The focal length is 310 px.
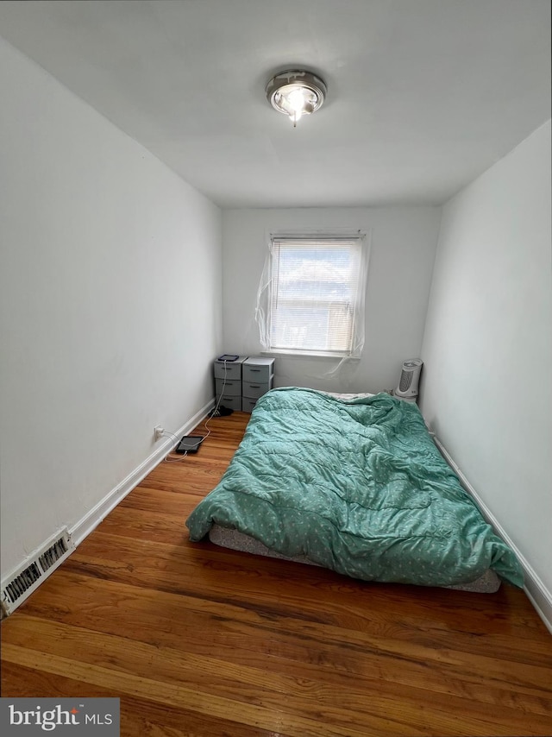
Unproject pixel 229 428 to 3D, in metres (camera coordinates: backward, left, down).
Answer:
(-2.92, 0.43, 0.56)

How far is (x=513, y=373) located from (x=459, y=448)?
942 millimetres

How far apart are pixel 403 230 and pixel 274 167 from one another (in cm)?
153

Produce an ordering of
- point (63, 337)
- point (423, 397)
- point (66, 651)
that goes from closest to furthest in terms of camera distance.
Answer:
point (66, 651) → point (63, 337) → point (423, 397)

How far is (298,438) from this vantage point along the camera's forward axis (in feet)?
7.07

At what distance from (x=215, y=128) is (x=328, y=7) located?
0.86m

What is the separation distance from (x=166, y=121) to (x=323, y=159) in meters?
0.94

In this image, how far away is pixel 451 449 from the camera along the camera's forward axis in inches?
81.9

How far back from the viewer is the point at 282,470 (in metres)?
1.81

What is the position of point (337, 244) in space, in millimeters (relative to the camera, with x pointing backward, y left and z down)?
(-3154, -625, -1253)

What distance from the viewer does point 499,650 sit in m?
1.14

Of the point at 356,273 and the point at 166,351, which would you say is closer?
the point at 166,351

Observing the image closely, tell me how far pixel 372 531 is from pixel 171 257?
7.19 ft

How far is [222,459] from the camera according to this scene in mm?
2375

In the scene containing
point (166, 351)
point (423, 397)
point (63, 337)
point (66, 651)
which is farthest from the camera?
point (423, 397)

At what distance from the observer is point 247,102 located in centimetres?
139

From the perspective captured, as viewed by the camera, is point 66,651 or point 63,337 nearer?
point 66,651

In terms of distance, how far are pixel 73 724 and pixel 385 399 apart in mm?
2568

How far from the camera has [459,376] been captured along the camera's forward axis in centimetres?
173

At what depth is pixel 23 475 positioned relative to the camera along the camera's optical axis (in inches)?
49.8

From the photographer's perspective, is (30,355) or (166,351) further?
(166,351)

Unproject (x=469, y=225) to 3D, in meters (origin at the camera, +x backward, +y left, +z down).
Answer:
(-1.62, -1.01, -0.74)

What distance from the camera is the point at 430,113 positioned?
4.54 feet
